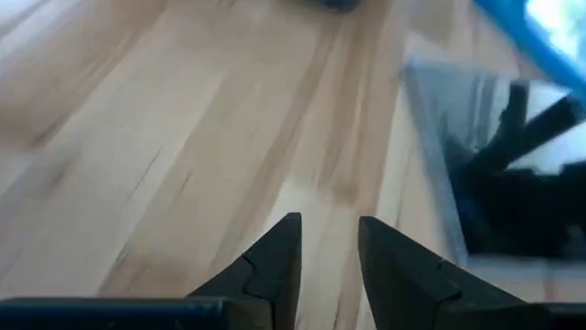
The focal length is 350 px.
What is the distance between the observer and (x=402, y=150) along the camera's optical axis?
0.17 metres

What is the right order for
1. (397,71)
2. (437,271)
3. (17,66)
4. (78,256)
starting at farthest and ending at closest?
(397,71)
(17,66)
(78,256)
(437,271)

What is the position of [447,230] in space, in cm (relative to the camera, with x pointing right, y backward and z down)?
(7.1, -15.4, 3.0)

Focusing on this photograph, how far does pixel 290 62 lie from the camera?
18.4cm

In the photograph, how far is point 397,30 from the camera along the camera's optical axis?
8.79 inches

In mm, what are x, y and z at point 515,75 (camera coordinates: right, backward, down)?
(150, -226, -61)

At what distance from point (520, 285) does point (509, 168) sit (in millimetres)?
63

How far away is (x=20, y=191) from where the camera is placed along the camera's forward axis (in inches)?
4.70

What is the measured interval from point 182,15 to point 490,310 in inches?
7.36

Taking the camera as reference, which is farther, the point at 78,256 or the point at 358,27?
the point at 358,27

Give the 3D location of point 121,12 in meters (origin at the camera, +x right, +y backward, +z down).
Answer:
(-0.083, -0.172, -0.074)

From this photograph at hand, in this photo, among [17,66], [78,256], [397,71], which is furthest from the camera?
[397,71]

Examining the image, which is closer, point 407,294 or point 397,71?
point 407,294

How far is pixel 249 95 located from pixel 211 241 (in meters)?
0.07

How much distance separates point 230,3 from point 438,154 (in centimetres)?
14.0

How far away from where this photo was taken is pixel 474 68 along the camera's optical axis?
0.22m

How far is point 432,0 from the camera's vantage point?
0.26 m

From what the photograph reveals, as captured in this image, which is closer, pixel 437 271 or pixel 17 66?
pixel 437 271

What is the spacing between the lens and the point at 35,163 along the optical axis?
0.411 ft

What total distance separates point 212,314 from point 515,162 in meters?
0.20

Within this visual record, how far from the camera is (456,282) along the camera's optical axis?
63 millimetres

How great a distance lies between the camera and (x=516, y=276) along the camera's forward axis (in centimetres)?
15.0
